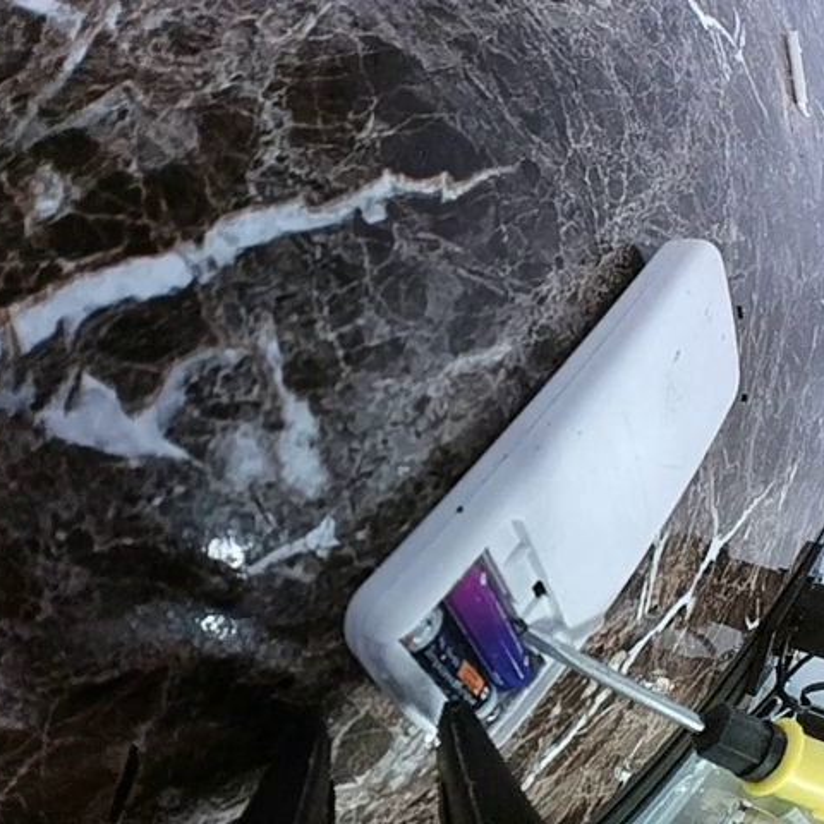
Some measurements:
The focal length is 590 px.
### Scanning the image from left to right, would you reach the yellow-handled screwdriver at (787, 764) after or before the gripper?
After

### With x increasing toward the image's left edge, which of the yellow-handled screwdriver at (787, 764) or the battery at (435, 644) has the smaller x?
The yellow-handled screwdriver

